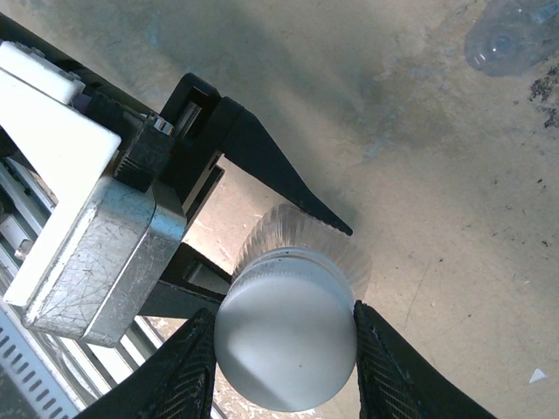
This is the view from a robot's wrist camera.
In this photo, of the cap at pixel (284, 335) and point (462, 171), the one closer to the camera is the cap at pixel (284, 335).
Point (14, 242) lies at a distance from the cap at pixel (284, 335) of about 36cm.
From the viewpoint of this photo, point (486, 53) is 27cm away.
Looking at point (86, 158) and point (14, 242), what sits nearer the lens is point (86, 158).
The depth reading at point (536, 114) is 27cm.
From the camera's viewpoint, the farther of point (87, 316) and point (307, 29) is point (307, 29).
